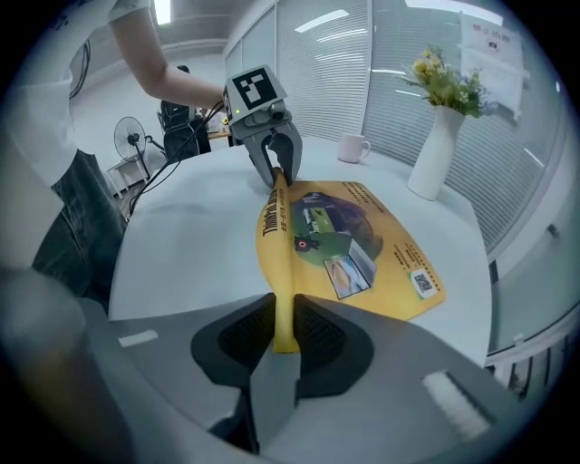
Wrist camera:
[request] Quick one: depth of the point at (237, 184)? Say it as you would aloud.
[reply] twenty-nine centimetres
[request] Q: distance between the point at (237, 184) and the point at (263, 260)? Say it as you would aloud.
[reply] twenty-two centimetres
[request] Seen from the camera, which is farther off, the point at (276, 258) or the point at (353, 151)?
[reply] the point at (353, 151)
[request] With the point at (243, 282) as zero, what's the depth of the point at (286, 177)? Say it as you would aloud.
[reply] eleven centimetres
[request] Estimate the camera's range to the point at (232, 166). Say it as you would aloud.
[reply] thirty-eight centimetres
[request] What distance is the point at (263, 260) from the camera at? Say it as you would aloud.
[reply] fourteen centimetres
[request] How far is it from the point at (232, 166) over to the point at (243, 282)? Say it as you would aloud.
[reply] thirty-eight centimetres
